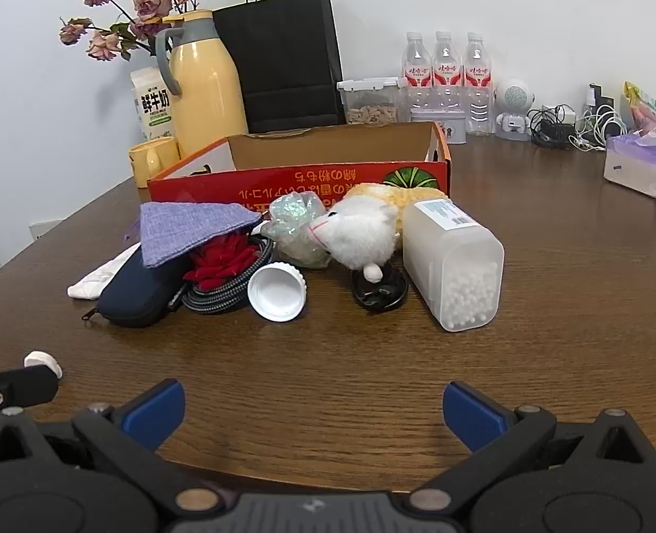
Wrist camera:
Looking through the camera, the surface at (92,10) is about 79.1 centimetres away.
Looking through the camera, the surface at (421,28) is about 72.0 centimetres away.
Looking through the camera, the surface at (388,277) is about 28.4 centimetres away.
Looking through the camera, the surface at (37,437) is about 6.0 centimetres away.
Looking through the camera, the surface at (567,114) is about 67.4 centimetres away.
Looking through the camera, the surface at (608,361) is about 20.5 centimetres away.
